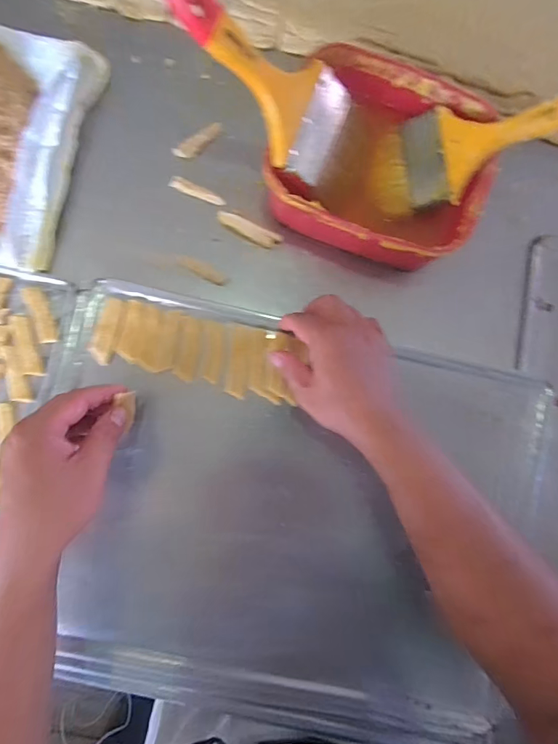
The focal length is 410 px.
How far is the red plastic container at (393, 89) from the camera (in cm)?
39.2
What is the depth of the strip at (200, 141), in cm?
42.3
